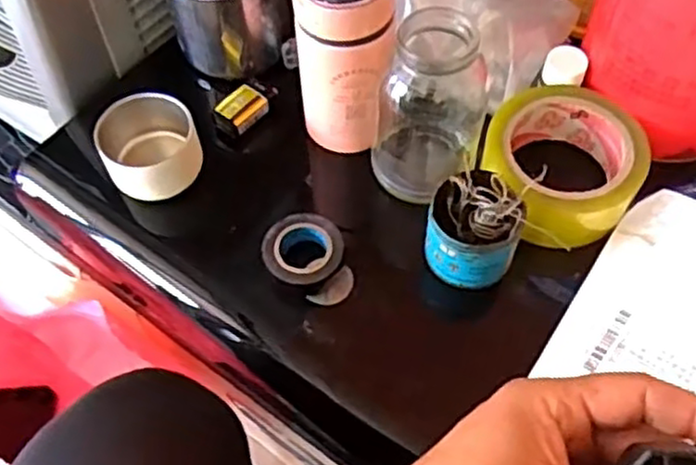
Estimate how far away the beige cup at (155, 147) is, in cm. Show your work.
Opposite edges: (94, 146), (202, 146)
Physical size ≈ 7.7 cm
Apparent size = 202 - 94 = 108 px
Focal length ≈ 720 px
Depth = focal length * physical size / apparent size = 720 * 7.7 / 108 = 51.3 cm
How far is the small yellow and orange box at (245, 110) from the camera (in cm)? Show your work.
Opposite edges: (217, 128), (262, 93)
Physical size ≈ 4.3 cm
Apparent size = sqrt((262 - 217)^2 + (128 - 93)^2) = 57 px
Depth = focal length * physical size / apparent size = 720 * 4.3 / 57 = 54.3 cm
